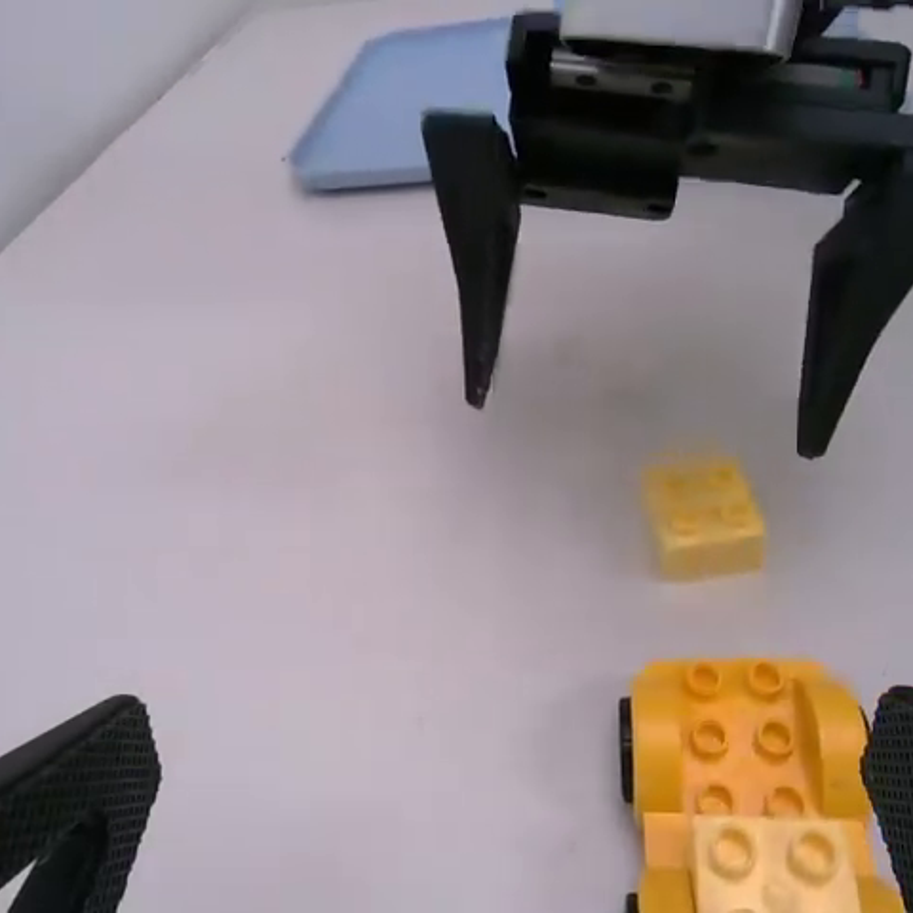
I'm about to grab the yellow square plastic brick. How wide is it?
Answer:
The real width of the yellow square plastic brick is roughly 0.034 m.
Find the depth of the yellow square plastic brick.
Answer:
The distance from the camera to the yellow square plastic brick is 0.237 m.
